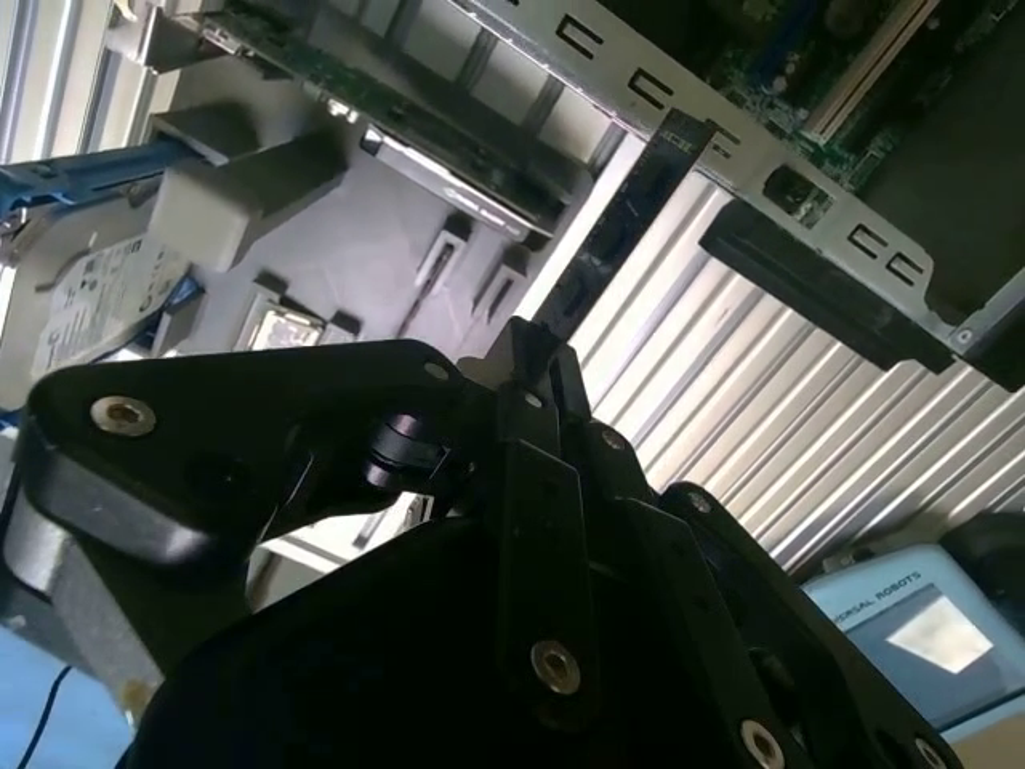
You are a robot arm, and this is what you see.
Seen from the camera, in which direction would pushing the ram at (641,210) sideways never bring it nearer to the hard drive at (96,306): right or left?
right
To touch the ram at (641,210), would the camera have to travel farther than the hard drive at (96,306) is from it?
no
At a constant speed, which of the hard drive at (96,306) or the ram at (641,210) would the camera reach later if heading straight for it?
the hard drive
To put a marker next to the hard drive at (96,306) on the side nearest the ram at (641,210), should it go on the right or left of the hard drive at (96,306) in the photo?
right
